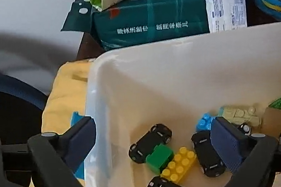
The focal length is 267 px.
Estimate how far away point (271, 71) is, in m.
0.34
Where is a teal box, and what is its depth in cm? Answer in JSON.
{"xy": [153, 22], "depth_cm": 49.2}
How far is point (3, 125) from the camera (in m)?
0.63
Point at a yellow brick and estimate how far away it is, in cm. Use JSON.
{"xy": [179, 164], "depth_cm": 31.8}
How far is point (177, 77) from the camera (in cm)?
32.8
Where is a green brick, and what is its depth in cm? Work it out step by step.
Location: (160, 158)
Edges: (150, 169), (168, 146)
Size in pixels = sqrt((168 - 150)**2 + (169 - 146)**2) = 29 px
Physical size ~ 3.6 cm
Distance = focal length * physical size / size in pixels = 267 * 3.6 / 29 = 33.1 cm
